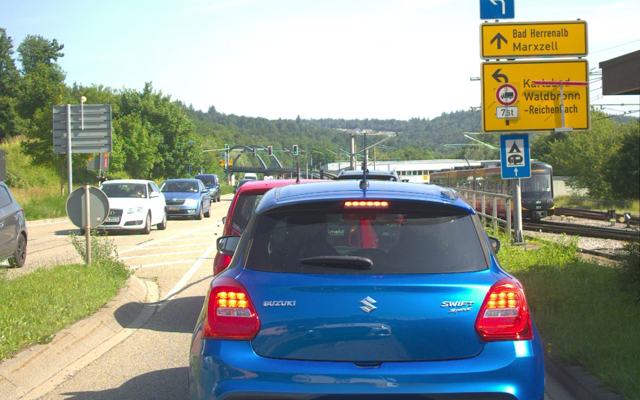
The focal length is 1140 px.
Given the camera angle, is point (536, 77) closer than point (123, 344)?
No

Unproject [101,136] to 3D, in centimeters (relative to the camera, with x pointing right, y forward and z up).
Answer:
(-1144, 6029, 314)

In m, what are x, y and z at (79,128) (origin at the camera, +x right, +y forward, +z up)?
(-12.55, 60.08, 3.51)

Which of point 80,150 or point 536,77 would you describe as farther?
point 80,150

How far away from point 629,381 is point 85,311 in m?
5.65

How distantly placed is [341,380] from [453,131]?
14.4 metres

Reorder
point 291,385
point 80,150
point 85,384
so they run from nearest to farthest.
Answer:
point 291,385 → point 85,384 → point 80,150

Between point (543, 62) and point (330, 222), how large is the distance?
14.3 meters

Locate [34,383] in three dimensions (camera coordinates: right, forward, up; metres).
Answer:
(-2.01, 8.11, -1.32)

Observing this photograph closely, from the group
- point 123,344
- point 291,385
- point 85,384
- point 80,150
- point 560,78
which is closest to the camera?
point 291,385

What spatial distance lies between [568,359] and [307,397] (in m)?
3.78

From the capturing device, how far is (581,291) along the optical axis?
41.5 feet

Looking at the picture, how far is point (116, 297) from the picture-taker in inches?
486

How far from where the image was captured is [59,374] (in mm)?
8638

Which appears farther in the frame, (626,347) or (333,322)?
(626,347)

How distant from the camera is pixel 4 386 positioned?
25.3ft

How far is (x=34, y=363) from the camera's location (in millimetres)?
8608

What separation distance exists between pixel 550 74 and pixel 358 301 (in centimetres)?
1457

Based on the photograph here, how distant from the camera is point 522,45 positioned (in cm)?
1914

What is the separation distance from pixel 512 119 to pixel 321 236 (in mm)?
14221

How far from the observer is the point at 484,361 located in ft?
17.2

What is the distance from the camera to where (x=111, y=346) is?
405 inches

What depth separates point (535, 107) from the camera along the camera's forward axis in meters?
19.2
